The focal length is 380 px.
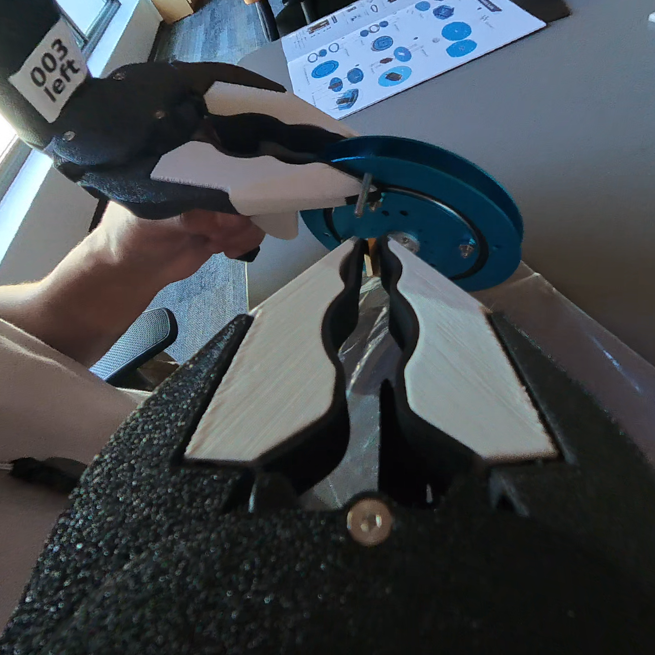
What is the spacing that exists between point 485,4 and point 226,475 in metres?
0.585

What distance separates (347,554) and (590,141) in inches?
13.22

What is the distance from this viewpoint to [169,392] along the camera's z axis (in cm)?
8.2

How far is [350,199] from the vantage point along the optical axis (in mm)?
164

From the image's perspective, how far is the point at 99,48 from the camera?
3.074 metres

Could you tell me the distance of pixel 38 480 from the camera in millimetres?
254

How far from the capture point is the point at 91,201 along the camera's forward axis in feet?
7.295

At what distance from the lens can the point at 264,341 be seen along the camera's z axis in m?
0.090

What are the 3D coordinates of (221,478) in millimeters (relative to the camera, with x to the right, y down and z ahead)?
(-16, 23, 67)

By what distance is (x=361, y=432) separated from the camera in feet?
0.763

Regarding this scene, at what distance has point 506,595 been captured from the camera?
0.047m

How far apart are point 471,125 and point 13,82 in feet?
1.043

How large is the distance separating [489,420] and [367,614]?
36 mm

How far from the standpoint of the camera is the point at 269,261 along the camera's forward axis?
0.339 meters

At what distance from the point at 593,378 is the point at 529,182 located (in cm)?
15.8

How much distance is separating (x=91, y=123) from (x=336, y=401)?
0.648 ft

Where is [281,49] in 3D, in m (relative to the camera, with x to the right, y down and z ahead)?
(-0.070, -0.449, 0.572)

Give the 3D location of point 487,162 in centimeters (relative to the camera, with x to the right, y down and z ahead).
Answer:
(13.6, -13.9, 29.0)
